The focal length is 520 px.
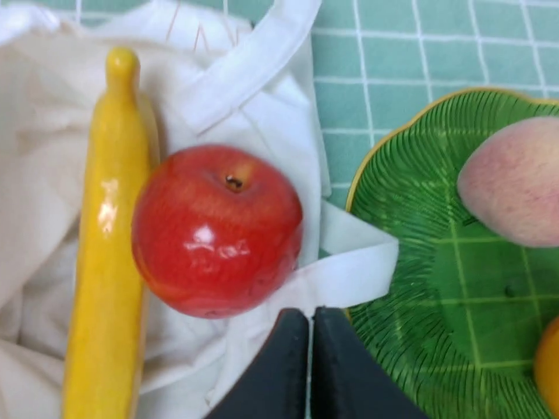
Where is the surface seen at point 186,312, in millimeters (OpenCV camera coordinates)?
(-41, 46, 236)

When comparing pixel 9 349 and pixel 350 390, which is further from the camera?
pixel 9 349

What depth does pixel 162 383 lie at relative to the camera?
0.27 m

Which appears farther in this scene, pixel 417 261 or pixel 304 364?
pixel 417 261

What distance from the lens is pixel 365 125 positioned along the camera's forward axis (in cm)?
35.7

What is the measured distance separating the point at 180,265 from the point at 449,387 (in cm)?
18.3

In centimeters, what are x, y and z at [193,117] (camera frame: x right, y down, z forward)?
(-4.5, -4.8, 27.8)

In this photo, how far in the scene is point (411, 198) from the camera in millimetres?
337

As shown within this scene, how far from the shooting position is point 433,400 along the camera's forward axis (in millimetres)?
296

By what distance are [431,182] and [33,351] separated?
0.825 ft

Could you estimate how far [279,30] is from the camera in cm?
27.4

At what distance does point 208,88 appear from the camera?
0.896 ft

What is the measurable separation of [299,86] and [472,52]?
0.18 meters

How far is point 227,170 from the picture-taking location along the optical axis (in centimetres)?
23.0

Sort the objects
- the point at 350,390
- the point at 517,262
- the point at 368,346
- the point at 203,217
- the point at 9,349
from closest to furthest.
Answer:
the point at 350,390 → the point at 203,217 → the point at 9,349 → the point at 368,346 → the point at 517,262

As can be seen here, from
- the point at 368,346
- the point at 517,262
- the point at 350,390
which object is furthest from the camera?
the point at 517,262

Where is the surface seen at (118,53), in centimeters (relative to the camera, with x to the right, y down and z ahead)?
(-7.2, -7.0, 24.2)

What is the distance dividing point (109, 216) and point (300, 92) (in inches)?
4.65

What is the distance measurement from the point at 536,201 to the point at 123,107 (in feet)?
0.73

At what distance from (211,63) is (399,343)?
0.624ft

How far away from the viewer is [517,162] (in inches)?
11.50

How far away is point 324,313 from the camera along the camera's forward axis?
110 millimetres

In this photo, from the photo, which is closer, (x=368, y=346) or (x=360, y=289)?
(x=360, y=289)
